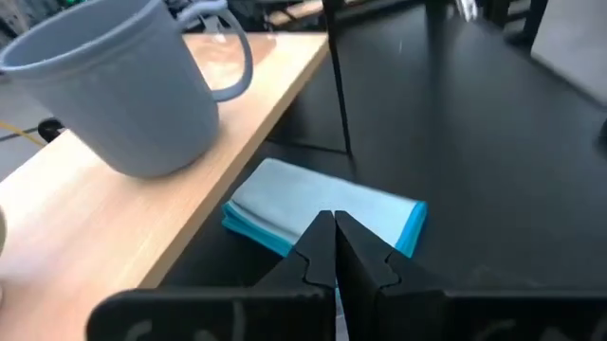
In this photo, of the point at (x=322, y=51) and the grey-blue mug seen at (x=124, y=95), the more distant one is the point at (x=322, y=51).
